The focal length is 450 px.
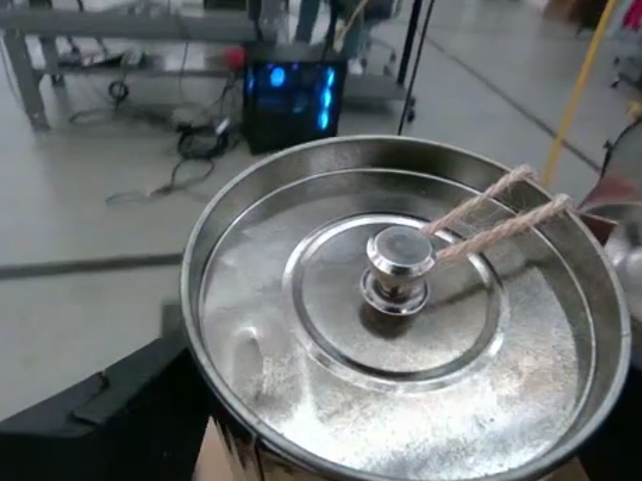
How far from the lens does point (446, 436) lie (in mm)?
77

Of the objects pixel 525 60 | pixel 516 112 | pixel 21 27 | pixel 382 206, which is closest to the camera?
pixel 382 206

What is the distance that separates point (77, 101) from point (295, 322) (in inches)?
118.11

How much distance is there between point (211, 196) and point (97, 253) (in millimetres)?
541

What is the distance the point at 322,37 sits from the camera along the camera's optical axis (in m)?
2.612

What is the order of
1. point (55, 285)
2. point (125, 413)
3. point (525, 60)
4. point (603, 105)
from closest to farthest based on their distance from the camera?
point (125, 413) < point (55, 285) < point (603, 105) < point (525, 60)

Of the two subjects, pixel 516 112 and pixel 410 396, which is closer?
pixel 410 396

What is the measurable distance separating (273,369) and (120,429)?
28 millimetres

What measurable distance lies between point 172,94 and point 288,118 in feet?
2.916

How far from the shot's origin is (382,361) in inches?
3.40

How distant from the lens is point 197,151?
228.4 centimetres

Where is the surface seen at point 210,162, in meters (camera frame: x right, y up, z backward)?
(-0.542, 0.381, -2.247)

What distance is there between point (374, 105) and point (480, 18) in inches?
115.39

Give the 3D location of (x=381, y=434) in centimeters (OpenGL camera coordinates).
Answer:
(1.0, -3.3, -7.6)

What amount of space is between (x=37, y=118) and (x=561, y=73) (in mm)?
4099

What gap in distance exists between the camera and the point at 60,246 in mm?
1687

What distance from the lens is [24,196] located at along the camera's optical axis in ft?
6.249

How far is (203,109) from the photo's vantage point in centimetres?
261.8

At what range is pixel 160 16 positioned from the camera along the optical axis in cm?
215.1

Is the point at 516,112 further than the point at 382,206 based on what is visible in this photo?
Yes

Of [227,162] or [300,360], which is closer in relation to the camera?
[300,360]

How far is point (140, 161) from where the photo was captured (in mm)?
2196

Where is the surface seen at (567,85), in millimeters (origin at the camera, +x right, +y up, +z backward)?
(2092, 1313, -3790)
